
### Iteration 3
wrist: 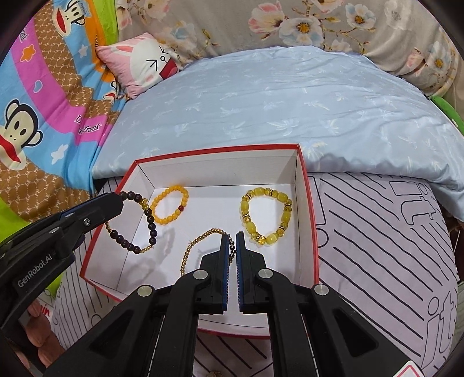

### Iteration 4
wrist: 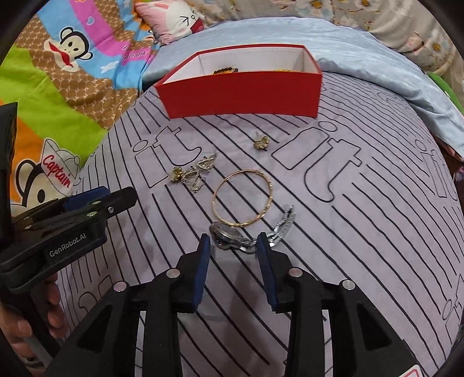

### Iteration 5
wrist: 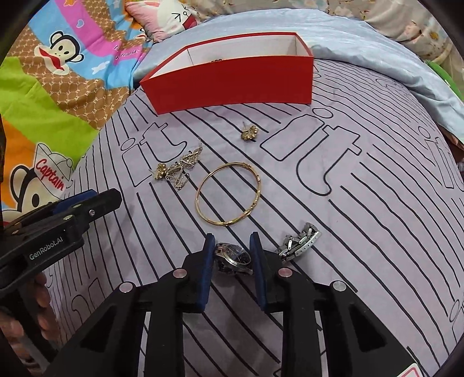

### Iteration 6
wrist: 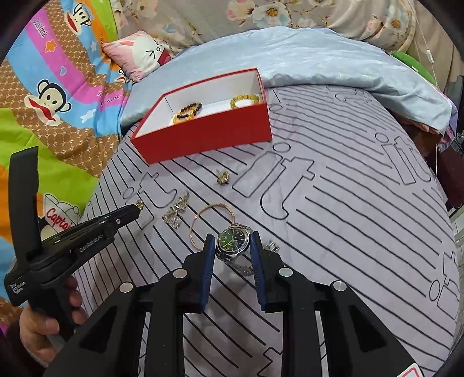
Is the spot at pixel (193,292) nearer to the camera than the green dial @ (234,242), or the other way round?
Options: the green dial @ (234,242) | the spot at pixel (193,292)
the spot at pixel (193,292)
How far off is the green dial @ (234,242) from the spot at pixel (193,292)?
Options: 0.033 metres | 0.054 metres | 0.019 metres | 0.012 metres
0.054 metres
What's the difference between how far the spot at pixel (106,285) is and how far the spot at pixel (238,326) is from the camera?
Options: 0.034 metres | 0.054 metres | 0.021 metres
0.054 metres
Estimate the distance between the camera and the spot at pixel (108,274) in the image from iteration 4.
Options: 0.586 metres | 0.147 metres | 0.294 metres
0.147 metres
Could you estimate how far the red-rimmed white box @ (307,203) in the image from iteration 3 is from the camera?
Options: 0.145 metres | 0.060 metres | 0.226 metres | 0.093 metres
0.145 metres
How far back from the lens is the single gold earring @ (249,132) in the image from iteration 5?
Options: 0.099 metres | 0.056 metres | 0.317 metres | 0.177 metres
0.177 metres
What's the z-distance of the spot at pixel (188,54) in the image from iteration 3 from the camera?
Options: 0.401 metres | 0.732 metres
0.732 metres
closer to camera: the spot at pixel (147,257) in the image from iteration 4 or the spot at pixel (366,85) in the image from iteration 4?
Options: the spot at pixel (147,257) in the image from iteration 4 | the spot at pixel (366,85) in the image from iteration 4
the spot at pixel (147,257) in the image from iteration 4
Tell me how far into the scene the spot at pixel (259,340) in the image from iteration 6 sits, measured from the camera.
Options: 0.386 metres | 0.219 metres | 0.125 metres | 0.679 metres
0.125 metres
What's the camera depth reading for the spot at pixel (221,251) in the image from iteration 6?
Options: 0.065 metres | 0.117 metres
0.117 metres
